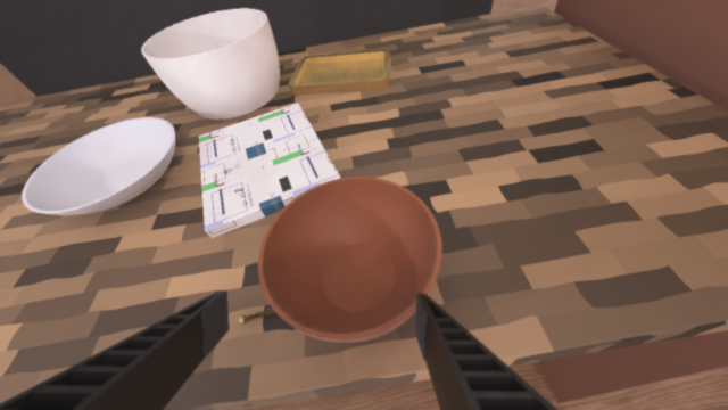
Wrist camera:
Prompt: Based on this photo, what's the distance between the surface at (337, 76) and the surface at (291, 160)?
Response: 192 mm

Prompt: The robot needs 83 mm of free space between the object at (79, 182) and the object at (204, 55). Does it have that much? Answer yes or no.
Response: no

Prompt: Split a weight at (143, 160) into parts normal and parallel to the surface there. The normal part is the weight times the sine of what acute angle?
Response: 88°

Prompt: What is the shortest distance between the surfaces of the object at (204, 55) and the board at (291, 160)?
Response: 31 mm

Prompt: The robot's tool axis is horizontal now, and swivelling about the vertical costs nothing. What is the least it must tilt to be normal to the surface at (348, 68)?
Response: 90°

